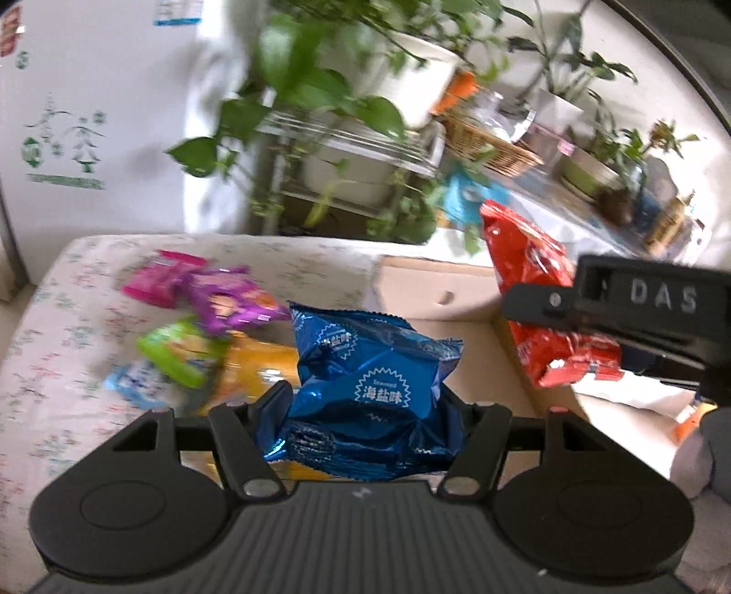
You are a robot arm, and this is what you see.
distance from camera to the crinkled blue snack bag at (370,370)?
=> 11.5 centimeters
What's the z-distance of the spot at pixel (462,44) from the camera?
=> 34.9 centimeters
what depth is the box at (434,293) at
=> 36.2 centimeters
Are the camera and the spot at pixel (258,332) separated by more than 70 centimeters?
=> no
